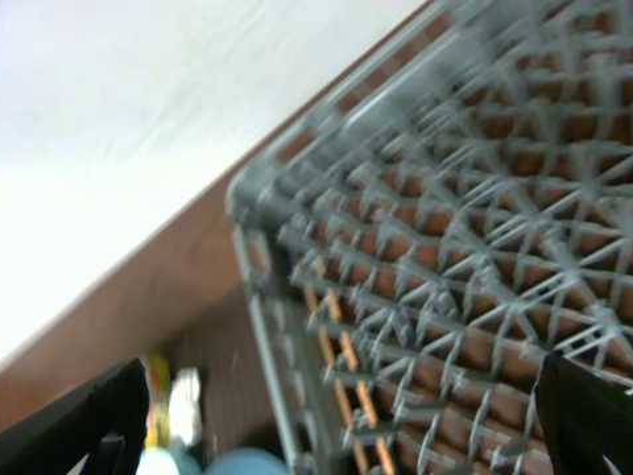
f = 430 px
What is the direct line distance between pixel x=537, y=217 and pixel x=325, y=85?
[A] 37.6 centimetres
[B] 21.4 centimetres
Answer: [A] 37.6 centimetres
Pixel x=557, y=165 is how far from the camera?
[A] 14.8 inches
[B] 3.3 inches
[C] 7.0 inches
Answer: [A] 14.8 inches
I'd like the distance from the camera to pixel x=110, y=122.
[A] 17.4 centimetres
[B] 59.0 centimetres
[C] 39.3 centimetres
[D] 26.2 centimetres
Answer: [B] 59.0 centimetres
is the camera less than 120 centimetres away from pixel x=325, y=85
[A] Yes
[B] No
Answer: [A] Yes
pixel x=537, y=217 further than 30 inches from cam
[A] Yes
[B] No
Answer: [B] No
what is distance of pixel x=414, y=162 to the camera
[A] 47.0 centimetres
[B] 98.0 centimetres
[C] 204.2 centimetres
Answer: [A] 47.0 centimetres
